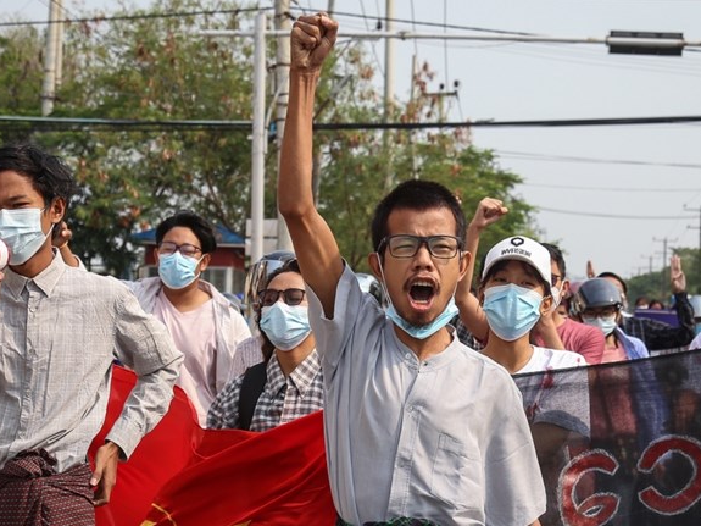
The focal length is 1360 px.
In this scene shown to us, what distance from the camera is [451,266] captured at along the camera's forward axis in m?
3.65

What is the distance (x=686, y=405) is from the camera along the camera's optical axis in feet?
17.6

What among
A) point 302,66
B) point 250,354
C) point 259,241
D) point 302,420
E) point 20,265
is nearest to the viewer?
point 302,66

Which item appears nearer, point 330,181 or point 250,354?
point 250,354

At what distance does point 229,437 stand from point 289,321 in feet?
2.18

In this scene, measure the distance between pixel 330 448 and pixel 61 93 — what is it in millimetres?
32809

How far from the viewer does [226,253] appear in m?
34.1

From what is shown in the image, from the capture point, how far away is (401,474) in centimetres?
348

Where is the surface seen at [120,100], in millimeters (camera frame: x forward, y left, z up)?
(31997, 5386, 3791)

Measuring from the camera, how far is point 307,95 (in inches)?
143

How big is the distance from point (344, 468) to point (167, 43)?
28516 millimetres

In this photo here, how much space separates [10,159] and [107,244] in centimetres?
3097

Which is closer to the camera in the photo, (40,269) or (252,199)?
(40,269)

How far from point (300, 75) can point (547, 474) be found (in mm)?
2238

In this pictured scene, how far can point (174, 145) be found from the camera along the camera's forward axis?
99.7 ft

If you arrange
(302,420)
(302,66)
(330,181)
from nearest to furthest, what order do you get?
(302,66) < (302,420) < (330,181)

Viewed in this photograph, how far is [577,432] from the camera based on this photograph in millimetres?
5324

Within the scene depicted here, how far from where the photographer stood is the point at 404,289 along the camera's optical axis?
3.60m

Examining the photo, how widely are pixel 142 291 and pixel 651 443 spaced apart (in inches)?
127

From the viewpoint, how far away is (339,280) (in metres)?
3.67

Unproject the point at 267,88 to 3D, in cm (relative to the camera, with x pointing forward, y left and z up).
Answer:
(3267, 198, 417)

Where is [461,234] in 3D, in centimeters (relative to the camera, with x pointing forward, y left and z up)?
(375, -31, 8)

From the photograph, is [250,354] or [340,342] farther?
[250,354]
